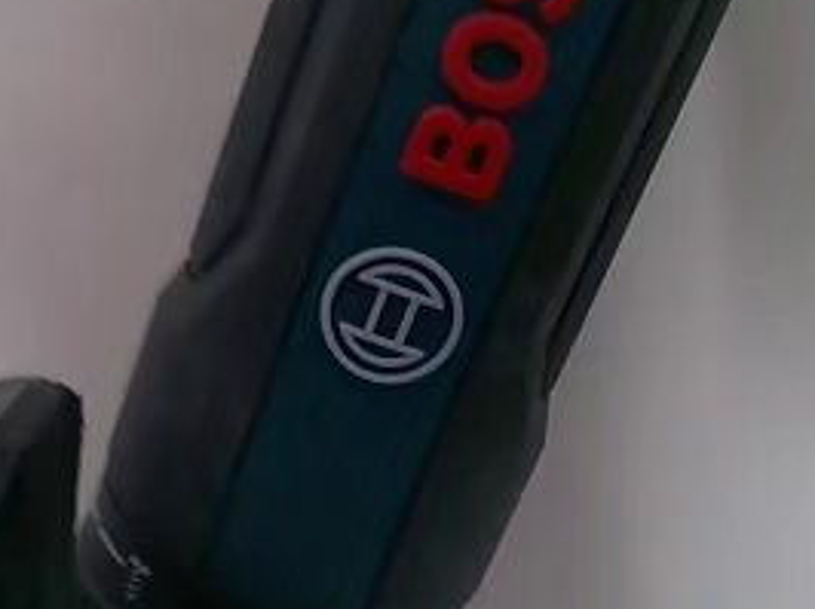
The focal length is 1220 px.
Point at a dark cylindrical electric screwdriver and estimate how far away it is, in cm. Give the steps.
Pixel: (504, 133)
Edges: (236, 112), (600, 282)
Size in the image = √((600 - 236)² + (282 - 112)²) = 402 px
Physical size ≈ 3.3 cm
Depth = focal length × physical size / size in the image = 1220 × 3.3 / 402 = 10.0 cm
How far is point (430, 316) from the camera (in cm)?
9.8
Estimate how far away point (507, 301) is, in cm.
9.9
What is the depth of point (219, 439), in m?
0.099
